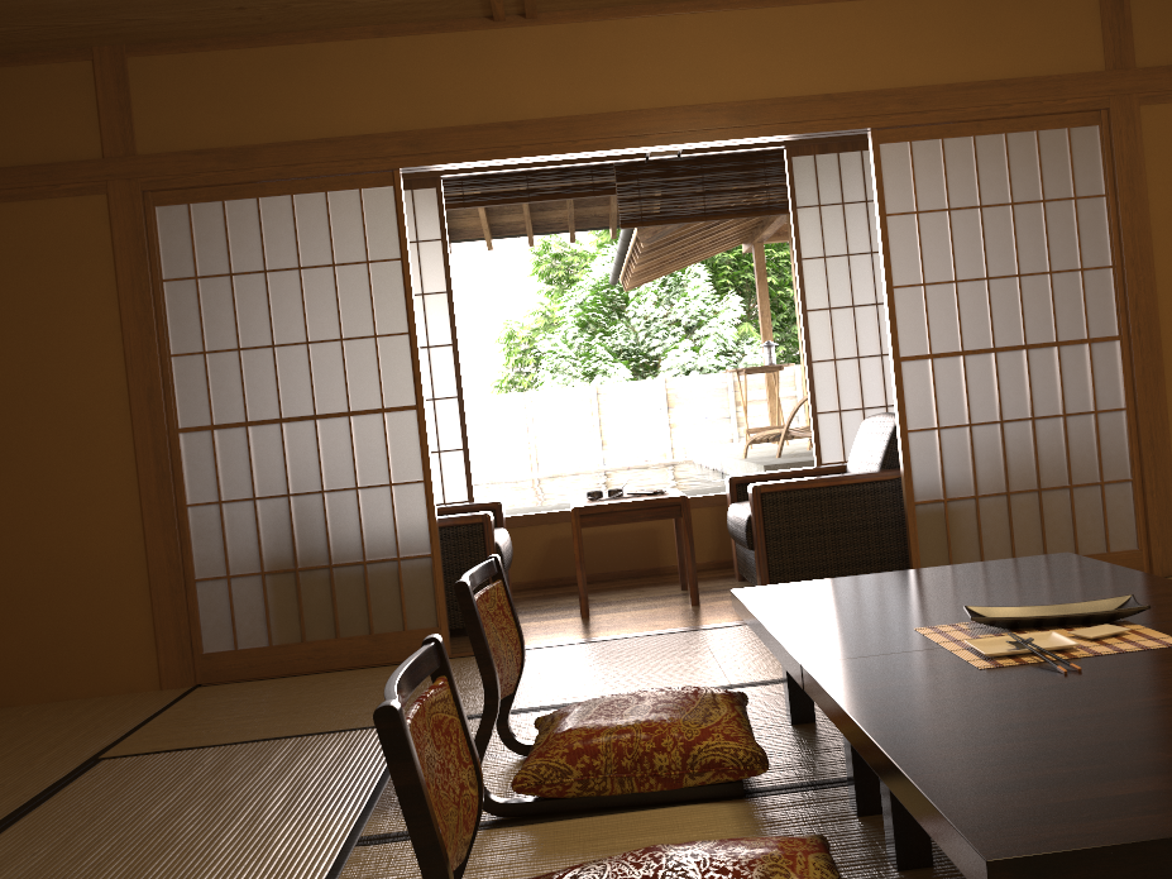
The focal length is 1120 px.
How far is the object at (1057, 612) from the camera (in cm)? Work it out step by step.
Edge pixels: (970, 618), (1149, 607)
True size ≈ 37.2 cm
Apparent size = √((1149 - 970)² + (618 - 607)²) = 179 px
Distance from the camera = focal length · true size / apparent size = 1120 · 37.2 / 179 = 232.8 cm
